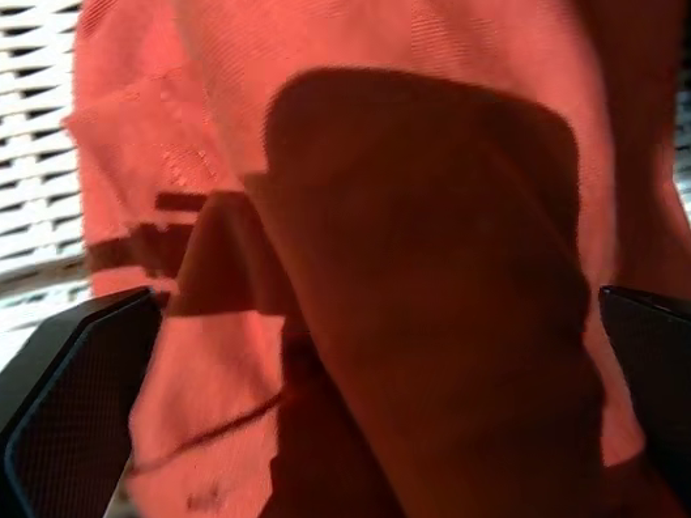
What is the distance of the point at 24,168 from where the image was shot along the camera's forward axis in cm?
11.5

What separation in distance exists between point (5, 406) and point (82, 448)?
1.6 cm

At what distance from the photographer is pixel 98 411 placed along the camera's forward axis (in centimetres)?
8.2

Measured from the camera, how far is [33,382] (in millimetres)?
68

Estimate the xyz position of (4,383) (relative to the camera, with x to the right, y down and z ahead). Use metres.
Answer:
(-0.047, 0.017, 0.069)

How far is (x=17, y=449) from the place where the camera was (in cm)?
6.0

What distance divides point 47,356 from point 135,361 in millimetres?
23

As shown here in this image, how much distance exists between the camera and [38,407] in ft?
0.213

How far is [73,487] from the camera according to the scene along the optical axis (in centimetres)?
7.3

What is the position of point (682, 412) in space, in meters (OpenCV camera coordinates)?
(0.056, 0.025, 0.086)

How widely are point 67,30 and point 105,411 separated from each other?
0.306 feet

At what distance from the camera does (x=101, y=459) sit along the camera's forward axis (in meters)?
0.082

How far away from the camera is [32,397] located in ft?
0.216

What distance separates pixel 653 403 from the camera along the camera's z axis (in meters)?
0.093

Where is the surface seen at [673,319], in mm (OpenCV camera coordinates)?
(54, 10, 86)
